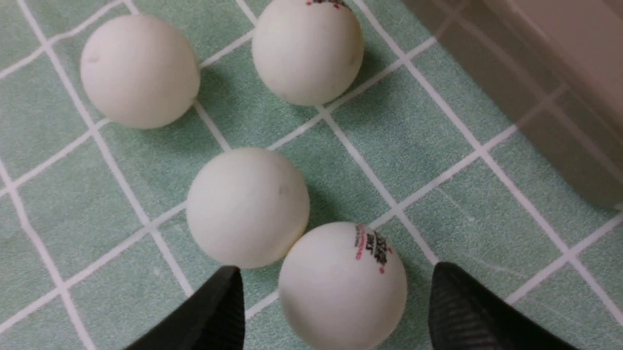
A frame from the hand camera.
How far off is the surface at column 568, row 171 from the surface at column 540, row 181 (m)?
Straight line: 0.015 m.

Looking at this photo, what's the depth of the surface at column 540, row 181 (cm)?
I'd say 16.5 cm.

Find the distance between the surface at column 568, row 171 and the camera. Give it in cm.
The depth is 15.0 cm.

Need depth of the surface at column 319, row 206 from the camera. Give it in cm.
16.6 cm, roughly.

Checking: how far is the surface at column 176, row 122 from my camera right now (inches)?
It's 6.9 in away.

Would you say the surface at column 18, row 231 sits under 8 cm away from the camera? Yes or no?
No.

